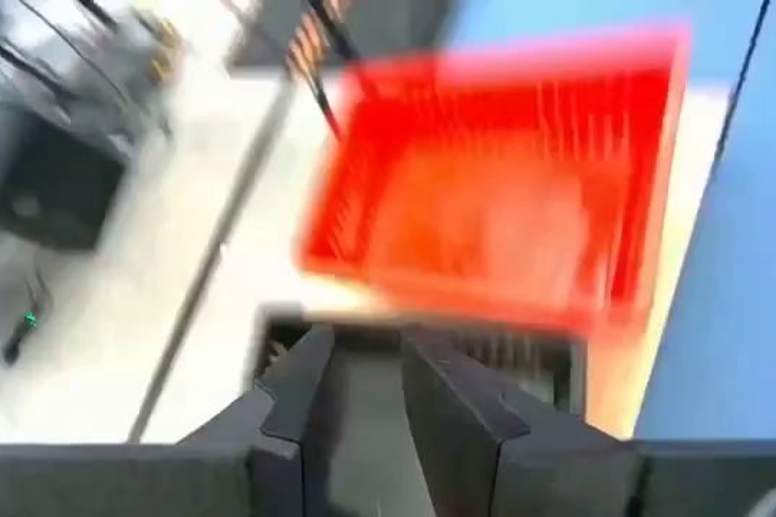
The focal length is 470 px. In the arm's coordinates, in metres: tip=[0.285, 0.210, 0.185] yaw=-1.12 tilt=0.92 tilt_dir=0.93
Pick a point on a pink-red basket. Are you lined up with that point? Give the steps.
Pink-red basket: pixel (497, 187)
Where the gripper would land if it went straight down: (526, 423)
Error right in the picture ≈ 0.016 m, ignoring height (the point only appears left of the landing spot because of the viewpoint)
Error up in the picture ≈ 0.113 m
Picture right, in the arm's axes = (cos(yaw), sin(yaw)) = (cos(-1.12), sin(-1.12)) = (0.436, -0.900)
Picture up, in the arm's axes = (-sin(yaw), cos(yaw)) = (0.900, 0.436)
Move = error right · picture right + error up · picture up = 0.016 · (0.436, -0.900) + 0.113 · (0.900, 0.436) = (0.109, 0.035) m
New position = tip + move = (0.285, 0.210) + (0.109, 0.035) = (0.394, 0.245) m
Length of the move = √(0.109² + 0.035²) = 0.114 m
Lined up (within 0.02 m)? 0.114 ≥ 0.02, so no
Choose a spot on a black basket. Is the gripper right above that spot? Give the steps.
Black basket: pixel (510, 351)
Where the gripper would land if it went straight down: (526, 423)
Error right in the picture ≈ 0.015 m, ignoring height (the point only appears left of the landing spot because of the viewpoint)
Error up in the picture ≈ 0.016 m
Picture right, in the arm's axes = (cos(yaw), sin(yaw)) = (cos(-1.12), sin(-1.12)) = (0.436, -0.900)
Picture up, in the arm's axes = (-sin(yaw), cos(yaw)) = (0.900, 0.436)
Move = error right · picture right + error up · picture up = 0.015 · (0.436, -0.900) + 0.016 · (0.900, 0.436) = (0.021, -0.007) m
New position = tip + move = (0.285, 0.210) + (0.021, -0.007) = (0.306, 0.203) m
Length of the move = √(0.021² + (-0.007)²) = 0.022 m
Lined up (within 0.02 m)? 0.022 ≥ 0.02, so no
